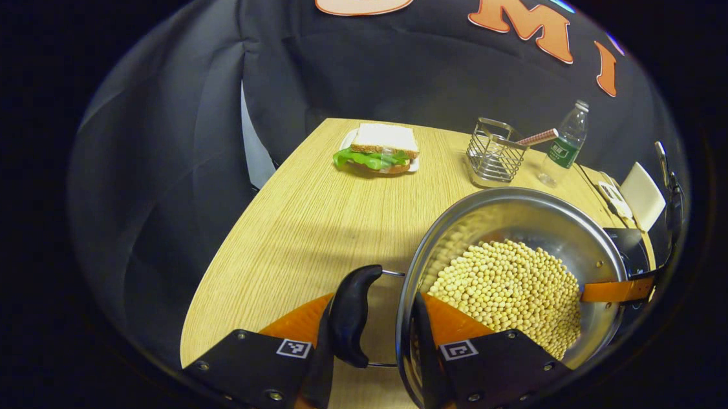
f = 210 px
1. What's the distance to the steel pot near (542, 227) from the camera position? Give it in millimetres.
around 178 millimeters
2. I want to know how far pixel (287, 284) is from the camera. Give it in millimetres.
around 185 millimeters
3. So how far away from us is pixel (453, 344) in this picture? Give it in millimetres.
around 64 millimeters
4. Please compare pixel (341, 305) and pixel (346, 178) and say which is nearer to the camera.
pixel (341, 305)
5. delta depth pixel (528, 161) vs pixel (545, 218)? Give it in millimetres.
around 206 millimeters
